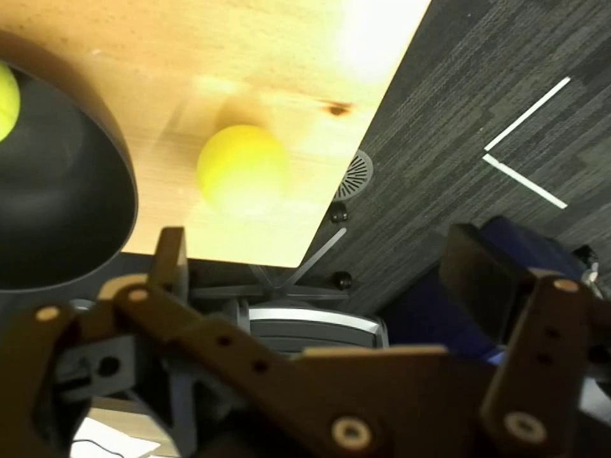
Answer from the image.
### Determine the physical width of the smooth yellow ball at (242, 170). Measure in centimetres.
6cm.

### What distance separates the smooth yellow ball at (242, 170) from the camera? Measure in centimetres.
29cm.

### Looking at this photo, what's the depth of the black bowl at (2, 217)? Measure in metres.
0.32m.

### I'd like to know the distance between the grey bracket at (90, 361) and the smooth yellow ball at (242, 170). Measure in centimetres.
20cm.

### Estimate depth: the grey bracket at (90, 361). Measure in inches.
4in.

